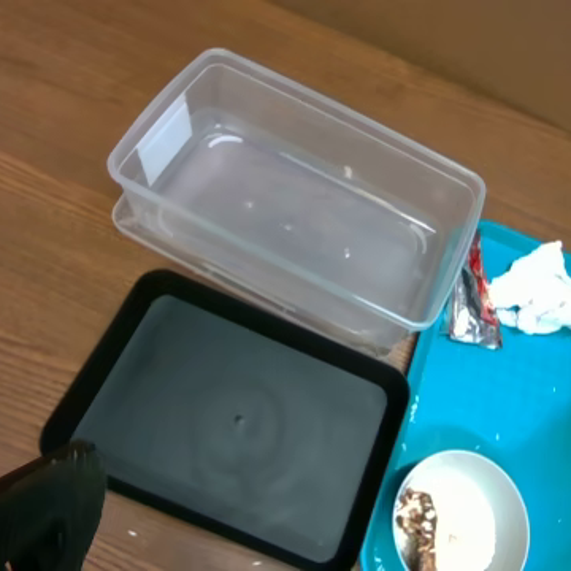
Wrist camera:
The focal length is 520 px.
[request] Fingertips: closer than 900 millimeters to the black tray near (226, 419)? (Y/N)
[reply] Y
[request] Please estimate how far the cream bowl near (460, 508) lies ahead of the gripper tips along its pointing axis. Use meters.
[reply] 0.257 meters
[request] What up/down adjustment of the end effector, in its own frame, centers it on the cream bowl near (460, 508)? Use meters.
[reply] 0.310 meters down
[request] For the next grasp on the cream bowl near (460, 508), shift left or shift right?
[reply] right
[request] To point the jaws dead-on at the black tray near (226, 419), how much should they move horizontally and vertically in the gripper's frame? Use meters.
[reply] 0.114 meters left; 0.240 meters down
